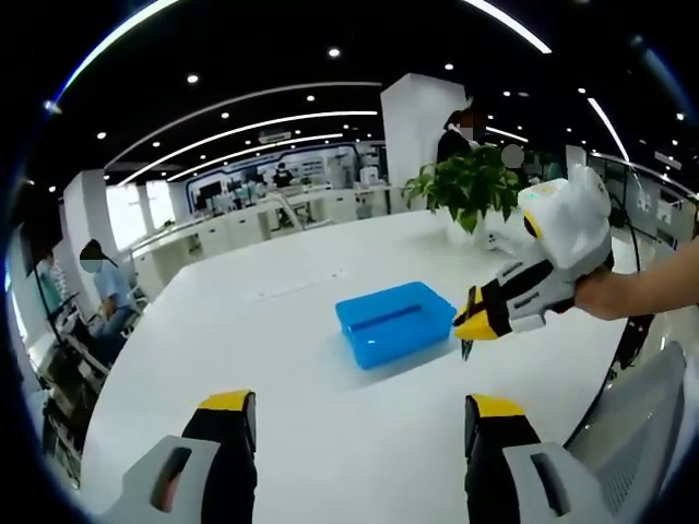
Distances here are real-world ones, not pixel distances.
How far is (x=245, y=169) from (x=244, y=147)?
1.811 ft

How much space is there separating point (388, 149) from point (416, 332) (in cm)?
345.7

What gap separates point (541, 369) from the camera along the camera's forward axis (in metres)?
0.25

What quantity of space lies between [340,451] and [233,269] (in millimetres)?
741

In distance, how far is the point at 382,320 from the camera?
0.41 metres

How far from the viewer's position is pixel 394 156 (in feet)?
9.84

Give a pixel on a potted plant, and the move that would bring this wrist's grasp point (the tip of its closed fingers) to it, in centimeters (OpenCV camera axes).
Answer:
(470,186), offset (29.0, -31.3, 41.5)

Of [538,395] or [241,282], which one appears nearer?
[538,395]

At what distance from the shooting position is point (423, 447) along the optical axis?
0.658ft

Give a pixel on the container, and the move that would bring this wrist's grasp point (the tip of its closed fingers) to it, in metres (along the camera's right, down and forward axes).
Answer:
[393,321], offset (0.056, 0.014, 0.291)

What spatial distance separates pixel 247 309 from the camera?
1.639 ft

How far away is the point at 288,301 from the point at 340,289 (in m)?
0.12

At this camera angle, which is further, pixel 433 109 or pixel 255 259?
pixel 433 109

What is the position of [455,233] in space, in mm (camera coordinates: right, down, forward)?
(327, -165, 732)

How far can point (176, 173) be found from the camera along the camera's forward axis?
3.95 m

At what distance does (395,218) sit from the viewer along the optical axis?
109.1 centimetres

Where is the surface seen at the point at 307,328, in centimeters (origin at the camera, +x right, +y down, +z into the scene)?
(-10.0, 8.8, 42.0)

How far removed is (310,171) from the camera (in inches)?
188.07

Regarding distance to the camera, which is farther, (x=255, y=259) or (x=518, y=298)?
(x=255, y=259)
